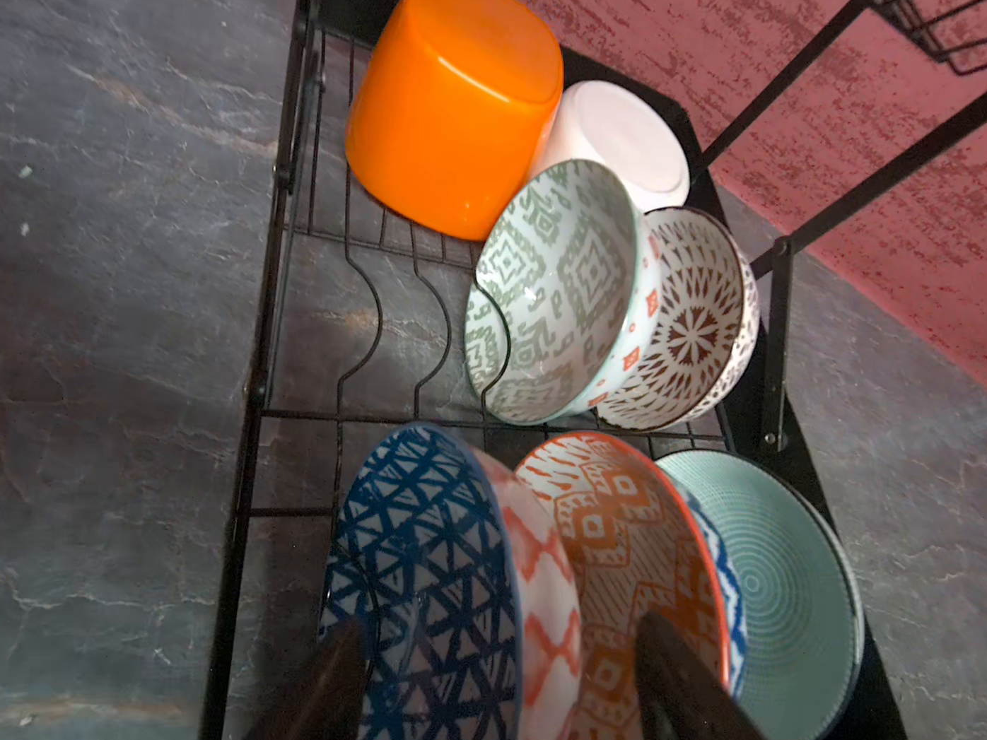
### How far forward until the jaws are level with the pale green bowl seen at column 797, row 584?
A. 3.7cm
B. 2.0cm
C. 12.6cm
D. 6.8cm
D.

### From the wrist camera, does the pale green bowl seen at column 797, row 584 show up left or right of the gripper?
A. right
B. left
A.

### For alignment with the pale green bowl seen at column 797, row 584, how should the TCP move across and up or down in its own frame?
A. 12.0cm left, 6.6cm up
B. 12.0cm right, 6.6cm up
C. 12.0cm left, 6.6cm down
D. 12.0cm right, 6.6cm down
D.

